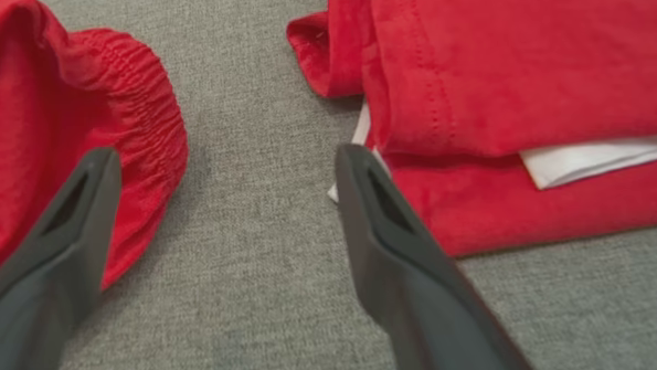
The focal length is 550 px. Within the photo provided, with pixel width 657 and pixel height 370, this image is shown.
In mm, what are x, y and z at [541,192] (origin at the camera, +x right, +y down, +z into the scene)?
(55, 1, 160)

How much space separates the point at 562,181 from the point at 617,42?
1.73 inches

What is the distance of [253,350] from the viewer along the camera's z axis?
14.6cm

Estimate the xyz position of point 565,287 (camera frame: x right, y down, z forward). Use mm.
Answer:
(59, 25, 156)

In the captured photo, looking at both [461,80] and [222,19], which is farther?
[222,19]

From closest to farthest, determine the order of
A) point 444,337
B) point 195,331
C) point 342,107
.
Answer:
point 444,337
point 195,331
point 342,107

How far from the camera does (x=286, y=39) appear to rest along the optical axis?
216 millimetres

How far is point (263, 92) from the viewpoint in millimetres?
198

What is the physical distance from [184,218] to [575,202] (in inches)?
4.27

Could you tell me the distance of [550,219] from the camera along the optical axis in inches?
6.26

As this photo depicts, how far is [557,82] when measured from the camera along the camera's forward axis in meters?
0.162

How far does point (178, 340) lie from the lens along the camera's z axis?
0.147m

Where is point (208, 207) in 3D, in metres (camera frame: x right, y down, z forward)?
(-0.038, 0.007, 0.170)

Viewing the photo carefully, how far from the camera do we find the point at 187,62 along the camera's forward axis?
21.0cm

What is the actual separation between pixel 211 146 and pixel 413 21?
0.076 m

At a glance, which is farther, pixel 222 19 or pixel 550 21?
pixel 222 19

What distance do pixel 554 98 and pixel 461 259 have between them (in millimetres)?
50

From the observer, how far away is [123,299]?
15.2 cm

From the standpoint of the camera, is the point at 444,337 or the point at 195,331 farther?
the point at 195,331

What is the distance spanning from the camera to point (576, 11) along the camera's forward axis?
172 millimetres

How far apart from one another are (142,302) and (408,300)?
9.6 cm

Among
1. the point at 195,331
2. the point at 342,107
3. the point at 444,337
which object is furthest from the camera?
the point at 342,107

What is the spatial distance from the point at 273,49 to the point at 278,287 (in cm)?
10.0
